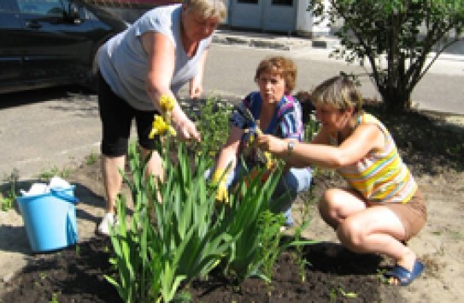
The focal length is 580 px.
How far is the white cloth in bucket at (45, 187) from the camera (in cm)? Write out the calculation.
Edges: (20, 192), (68, 182)
Physical size ≈ 27.6 cm
Size in pixels = √((68 − 20)² + (192 − 182)²) = 49 px
Distance from the camera = focal length × physical size ÷ size in pixels = 580 × 27.6 ÷ 49 = 326.7 cm
